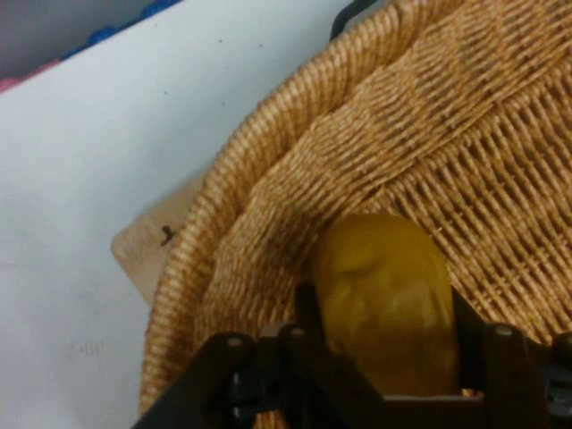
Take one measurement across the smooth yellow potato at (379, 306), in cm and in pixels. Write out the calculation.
Real size ≈ 3.8 cm
Opposite edges: (320, 312), (451, 300)
Size in the image = sqrt((451 - 320)^2 + (312 - 300)^2) = 132 px
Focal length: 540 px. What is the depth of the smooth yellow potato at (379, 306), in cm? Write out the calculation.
Distance = focal length * real size / size in the image = 540 * 3.8 / 132 = 15.5 cm
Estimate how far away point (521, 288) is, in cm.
22.2
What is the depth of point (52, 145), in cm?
25.3
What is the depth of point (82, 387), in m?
0.243
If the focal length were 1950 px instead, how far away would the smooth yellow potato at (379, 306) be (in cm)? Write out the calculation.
Distance = focal length * real size / size in the image = 1950 * 3.8 / 132 = 56.1 cm
